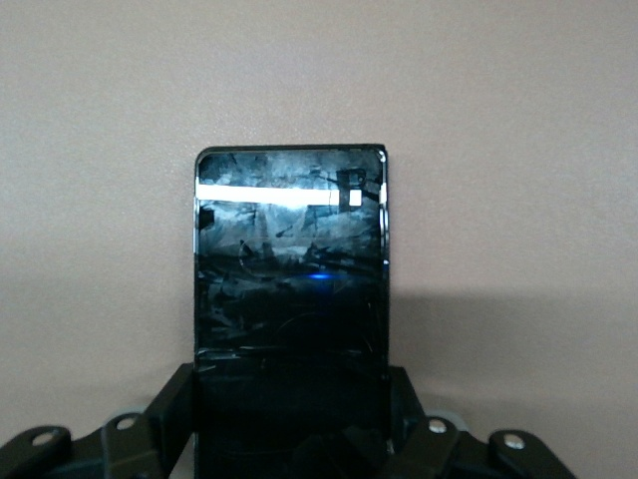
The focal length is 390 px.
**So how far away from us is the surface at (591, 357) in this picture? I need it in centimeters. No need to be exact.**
15 centimeters from the camera.

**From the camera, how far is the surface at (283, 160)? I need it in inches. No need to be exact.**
Its depth is about 6 inches.

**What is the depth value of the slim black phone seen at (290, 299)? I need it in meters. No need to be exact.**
Depth: 0.14 meters.

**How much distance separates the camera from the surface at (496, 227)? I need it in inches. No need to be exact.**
It's about 6 inches away.

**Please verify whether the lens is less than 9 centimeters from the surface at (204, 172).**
No.

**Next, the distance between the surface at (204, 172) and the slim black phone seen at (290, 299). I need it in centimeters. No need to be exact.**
Best guess: 6 centimeters.

